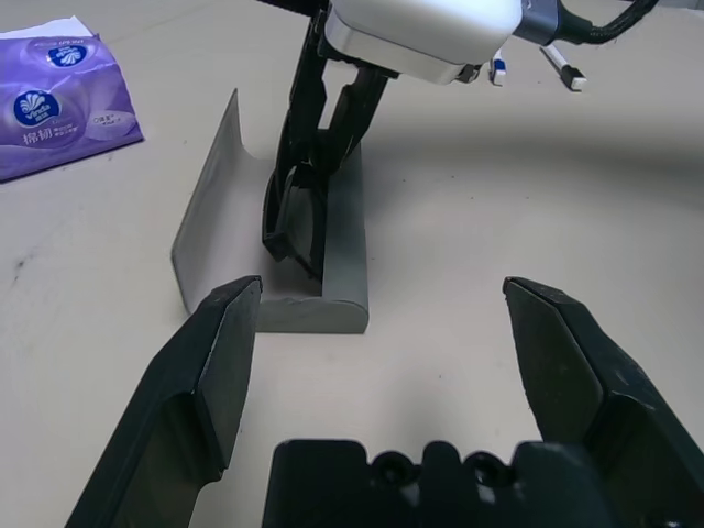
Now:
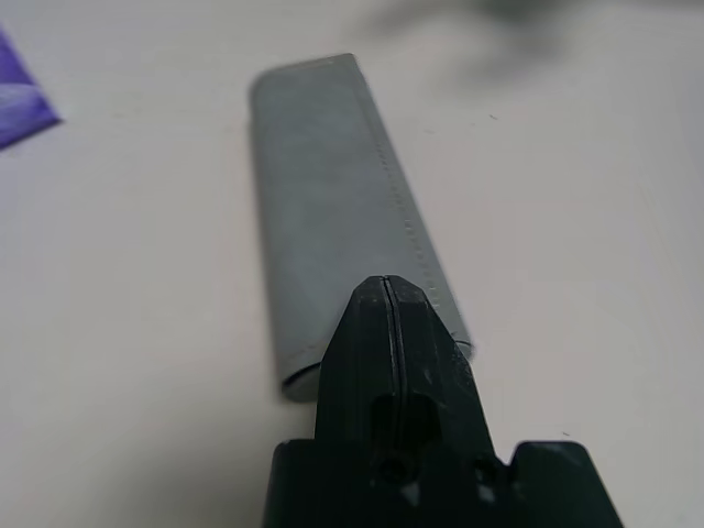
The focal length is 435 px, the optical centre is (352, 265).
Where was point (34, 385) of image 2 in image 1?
[103, 300]
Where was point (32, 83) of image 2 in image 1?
[133, 112]
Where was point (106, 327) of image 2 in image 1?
[154, 273]
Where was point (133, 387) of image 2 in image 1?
[165, 310]
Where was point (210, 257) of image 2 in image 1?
[231, 241]
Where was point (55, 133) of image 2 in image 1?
[137, 148]
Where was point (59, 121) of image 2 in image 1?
[143, 140]
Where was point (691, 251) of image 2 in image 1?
[562, 284]
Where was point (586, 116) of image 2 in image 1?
[519, 187]
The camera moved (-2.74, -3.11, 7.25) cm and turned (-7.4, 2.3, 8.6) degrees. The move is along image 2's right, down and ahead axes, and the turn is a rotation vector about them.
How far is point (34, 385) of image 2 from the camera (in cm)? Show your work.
Match in image 1: (103, 300)
Lens distortion: small
With the camera's turn undone = (103, 300) rotated by (7.4, -2.3, -8.6) degrees = (85, 283)
Shift in y = 283 - 385 = -102 px
Pixels from centre = 283 - 265 = 18 px
Depth = (focal length · move down - pixels from centre · move ahead) / shift = (435 · (-3.11) - 18 · 7.25) / (-102) = (-1352.85 - 130.5) / (-102) = -1483.35 / (-102) = 14.5 cm
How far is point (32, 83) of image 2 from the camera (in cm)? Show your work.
Match in image 1: (133, 112)
Lens distortion: small
With the camera's turn undone = (133, 112) rotated by (7.4, -2.3, -8.6) degrees = (72, 81)
Shift in x = 72 - 32 = 40 px
Pixels from centre = 72 - 352 = -280 px
Depth = (focal length · move right - pixels from centre · move ahead) / shift = (435 · (-2.74) - (-280) · 7.25) / 40 = (-1191.9 - (-2030)) / 40 = 838.1 / 40 = 21.0 cm
